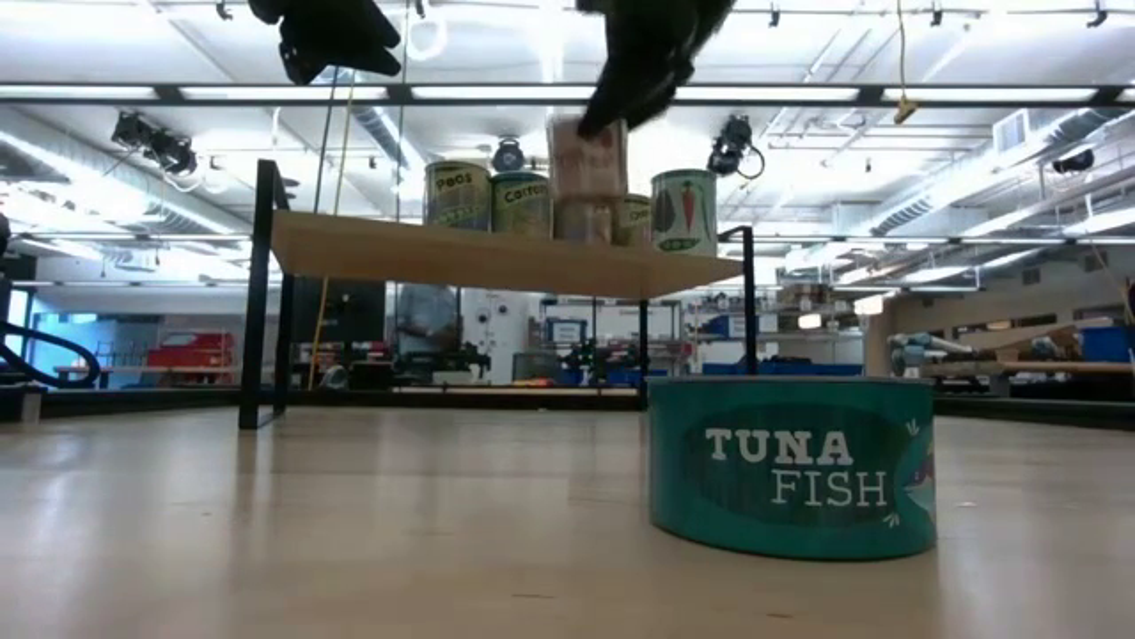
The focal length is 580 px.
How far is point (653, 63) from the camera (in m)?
0.394
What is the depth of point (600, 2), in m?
0.454
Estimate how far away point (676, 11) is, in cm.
35.7
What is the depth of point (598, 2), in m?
0.455
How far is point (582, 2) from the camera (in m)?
0.465
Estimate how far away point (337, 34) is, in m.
0.433
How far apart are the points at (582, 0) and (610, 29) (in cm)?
9.0
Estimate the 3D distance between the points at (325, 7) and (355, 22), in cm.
1.9
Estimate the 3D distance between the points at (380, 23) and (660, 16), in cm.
19.0
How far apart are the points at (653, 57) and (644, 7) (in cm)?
3.6
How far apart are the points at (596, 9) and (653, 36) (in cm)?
11.0
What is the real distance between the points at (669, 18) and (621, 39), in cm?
4.8
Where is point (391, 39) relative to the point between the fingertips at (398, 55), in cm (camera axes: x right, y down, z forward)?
0.1, -0.2, -2.1
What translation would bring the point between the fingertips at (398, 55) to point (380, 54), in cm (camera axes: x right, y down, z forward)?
-1.7, -0.8, 1.4
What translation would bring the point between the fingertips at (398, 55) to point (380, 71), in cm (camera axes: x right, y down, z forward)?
-1.8, 0.5, 1.4
